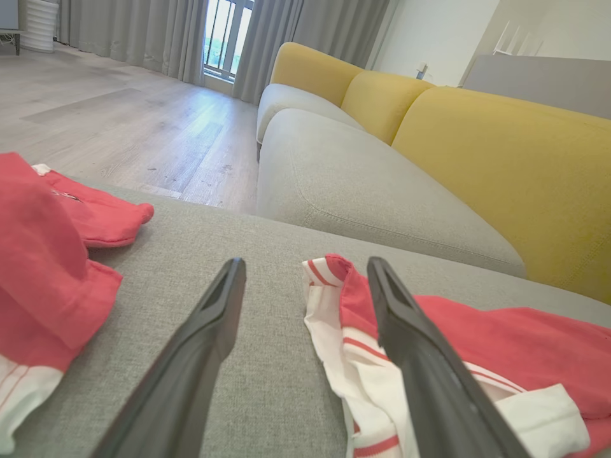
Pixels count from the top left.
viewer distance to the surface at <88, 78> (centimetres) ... 214.0
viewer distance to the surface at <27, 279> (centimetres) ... 12.2
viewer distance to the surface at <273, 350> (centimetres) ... 18.3
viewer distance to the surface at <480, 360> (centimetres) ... 20.6
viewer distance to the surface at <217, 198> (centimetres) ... 119.4
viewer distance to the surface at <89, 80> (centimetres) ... 208.2
